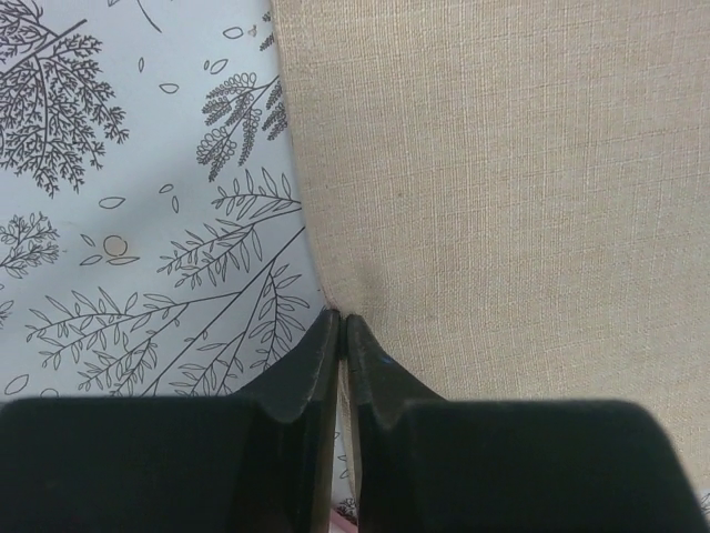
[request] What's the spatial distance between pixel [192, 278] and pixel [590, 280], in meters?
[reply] Estimated: 0.140 meters.
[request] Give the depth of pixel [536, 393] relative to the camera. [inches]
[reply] 6.5 inches, roughly.
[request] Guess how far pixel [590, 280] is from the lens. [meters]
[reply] Depth: 0.155 meters.
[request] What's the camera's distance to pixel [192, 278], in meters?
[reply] 0.145 meters, roughly.
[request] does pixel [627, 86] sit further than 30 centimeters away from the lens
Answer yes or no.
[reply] No.
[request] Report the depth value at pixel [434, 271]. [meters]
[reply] That's 0.150 meters.
